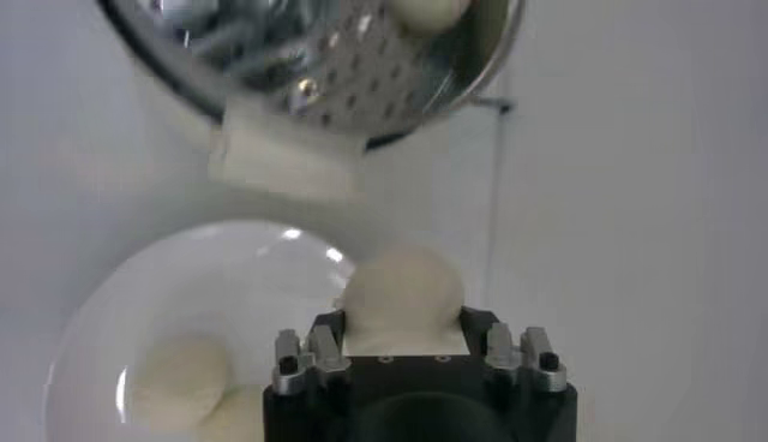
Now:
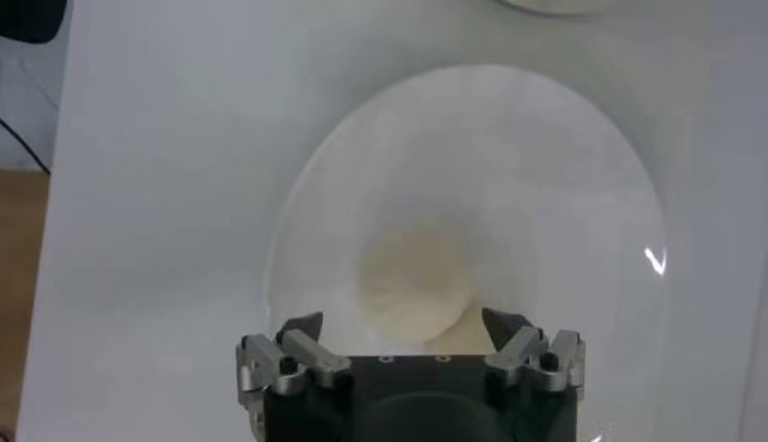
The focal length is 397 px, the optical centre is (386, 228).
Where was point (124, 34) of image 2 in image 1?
out of view
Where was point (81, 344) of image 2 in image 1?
out of view
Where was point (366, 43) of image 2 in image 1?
[141, 204]
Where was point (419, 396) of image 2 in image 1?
on the gripper
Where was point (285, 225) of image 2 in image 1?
[62, 354]
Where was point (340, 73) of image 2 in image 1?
[119, 228]
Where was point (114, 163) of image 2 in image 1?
out of view
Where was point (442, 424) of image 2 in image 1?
on the gripper
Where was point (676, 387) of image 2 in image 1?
hidden
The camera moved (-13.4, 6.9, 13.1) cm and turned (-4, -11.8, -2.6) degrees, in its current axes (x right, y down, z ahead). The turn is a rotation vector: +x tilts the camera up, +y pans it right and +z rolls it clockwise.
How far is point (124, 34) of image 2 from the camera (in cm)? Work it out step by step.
In image 1: out of view, so can't triangulate
Depth ≈ 23.7 cm
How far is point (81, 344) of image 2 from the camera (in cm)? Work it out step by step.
In image 1: out of view, so can't triangulate
Depth ≈ 23.9 cm
